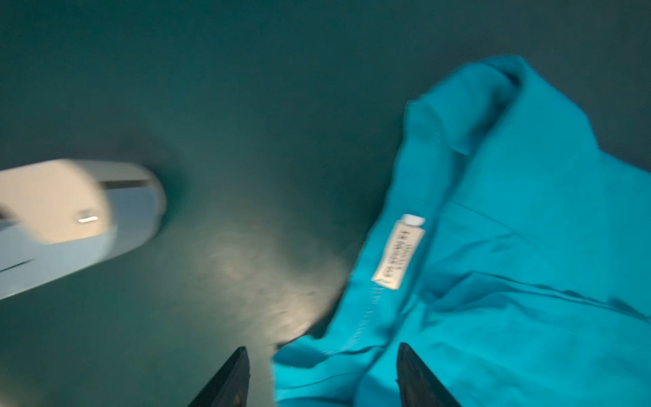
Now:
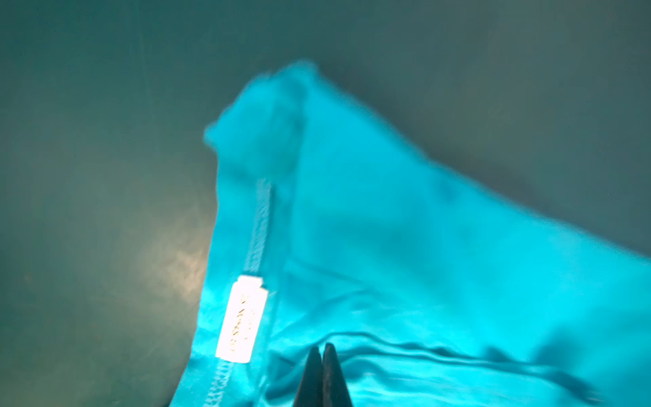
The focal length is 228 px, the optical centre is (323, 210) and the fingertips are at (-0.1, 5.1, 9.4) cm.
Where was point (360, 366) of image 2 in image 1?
[500, 299]
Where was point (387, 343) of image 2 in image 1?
[520, 282]
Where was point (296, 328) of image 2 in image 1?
[442, 264]
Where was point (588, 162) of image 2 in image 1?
out of view
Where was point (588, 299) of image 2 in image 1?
out of view
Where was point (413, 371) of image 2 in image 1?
[547, 307]
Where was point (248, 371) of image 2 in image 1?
[397, 298]
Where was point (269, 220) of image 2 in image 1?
[437, 173]
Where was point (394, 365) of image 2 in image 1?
[530, 301]
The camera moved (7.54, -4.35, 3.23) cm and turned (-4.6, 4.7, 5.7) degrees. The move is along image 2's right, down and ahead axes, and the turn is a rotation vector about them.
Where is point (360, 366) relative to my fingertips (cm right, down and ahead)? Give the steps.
In image 1: (500, 299)
Lens distortion: small
With the camera's turn undone = (500, 299) rotated by (4.6, -4.7, -5.7) degrees = (474, 259)
Disparity in x = 474 - 360 = 114 px
Pixels from centre = 474 - 323 = 151 px
Depth = (focal length * move right - pixels from centre * move ahead) / disparity = (228 * 7.54 - 151 * 3.23) / 114 = (1719.12 - 487.73) / 114 = 1231.39 / 114 = 10.8 cm
Right of the camera: about 1.7 cm
Down from the camera: about 6.9 cm
Offset = (right, down, depth) - fingertips = (1.7, 6.9, 10.8) - (-0.1, 5.1, 9.4) = (1.8, 1.8, 1.4) cm
Is that point where the fingertips would close? no
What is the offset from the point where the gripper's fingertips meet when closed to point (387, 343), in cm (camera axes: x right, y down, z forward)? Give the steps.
In image 1: (520, 282)
Lens distortion: small
With the camera's turn undone = (520, 282) rotated by (4.6, -4.7, -5.7) degrees = (491, 241)
Disparity in x = 491 - 387 = 104 px
Pixels from centre = 491 - 323 = 168 px
Depth = (focal length * move right - pixels from centre * move ahead) / disparity = (228 * 7.54 - 168 * 3.23) / 104 = (1719.12 - 542.64) / 104 = 1176.48 / 104 = 11.3 cm
Right of the camera: about 3.2 cm
Down from the camera: about 6.1 cm
Offset = (right, down, depth) - fingertips = (3.2, 6.1, 11.3) - (-0.1, 5.1, 9.4) = (3.3, 1.0, 1.9) cm
Is that point where the fingertips would close? maybe
